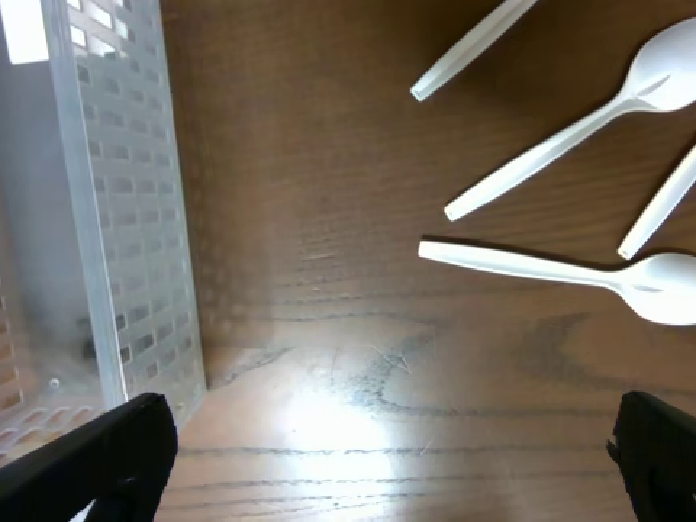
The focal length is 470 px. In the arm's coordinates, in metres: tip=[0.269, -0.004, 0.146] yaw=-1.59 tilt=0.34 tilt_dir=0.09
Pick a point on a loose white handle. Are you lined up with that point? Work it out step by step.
Loose white handle: pixel (470, 52)
Spot straight below the gripper: (399, 296)
Error right in the image ~ 0.035 m
Error up in the image ~ 0.124 m
Image right, in the arm's axes = (cos(yaw), sin(yaw)) = (cos(-1.59), sin(-1.59)) = (-0.019, -1.000)
Image up, in the arm's axes = (-sin(yaw), cos(yaw)) = (1.000, -0.019)
Move = error right * image right + error up * image up = 0.035 * (-0.019, -1.000) + 0.124 * (1.000, -0.019) = (0.123, -0.037) m
New position = tip + move = (0.269, -0.004) + (0.123, -0.037) = (0.392, -0.041) m
Length of the move = sqrt(0.123**2 + (-0.037)**2) = 0.128 m
Lined up (within 0.02 m)? 0.128 >= 0.02, so no
